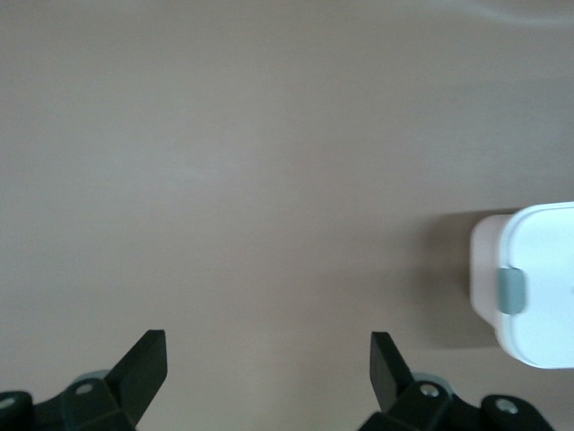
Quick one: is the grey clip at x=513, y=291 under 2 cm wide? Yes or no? no
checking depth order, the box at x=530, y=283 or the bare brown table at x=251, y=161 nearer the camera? the box
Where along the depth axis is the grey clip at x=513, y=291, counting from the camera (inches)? 19.3 in
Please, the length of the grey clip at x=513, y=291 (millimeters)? 69 mm
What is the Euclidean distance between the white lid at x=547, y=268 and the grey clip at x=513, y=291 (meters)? 0.058 m
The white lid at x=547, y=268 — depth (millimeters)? 490 mm
